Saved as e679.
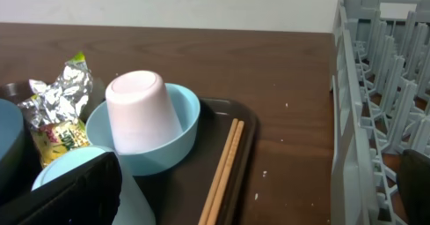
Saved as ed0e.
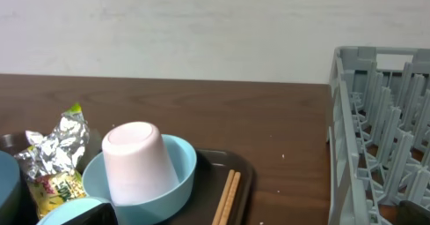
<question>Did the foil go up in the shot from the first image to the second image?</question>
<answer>no</answer>
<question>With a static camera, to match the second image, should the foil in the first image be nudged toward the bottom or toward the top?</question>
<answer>toward the bottom</answer>
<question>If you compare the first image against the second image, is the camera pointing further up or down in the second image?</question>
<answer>up</answer>
